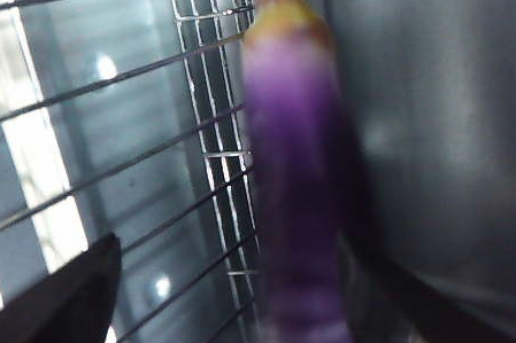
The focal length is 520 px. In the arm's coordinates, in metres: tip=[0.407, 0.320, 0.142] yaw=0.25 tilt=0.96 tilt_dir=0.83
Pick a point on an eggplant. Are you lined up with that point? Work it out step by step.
Eggplant: pixel (299, 196)
Where the gripper would land if it went straight down: (16, 219)
Offset right in the image ≈ 0.063 m
Offset up in the image ≈ 0.010 m
Image right, in the arm's axes = (cos(yaw), sin(yaw)) = (cos(0.25), sin(0.25)) = (0.969, 0.247)
Image up, in the arm's axes = (-sin(yaw), cos(yaw)) = (-0.247, 0.969)
Move = offset right × image right + offset up × image up = 0.063 × (0.969, 0.247) + 0.010 × (-0.247, 0.969) = (0.059, 0.025) m
Goal = tip + move = (0.407, 0.320) + (0.059, 0.025) = (0.466, 0.345) m
Length of the move = √(0.059² + 0.025²) = 0.064 m
Lined up (within 0.02 m)? 0.064 ≥ 0.02, so no
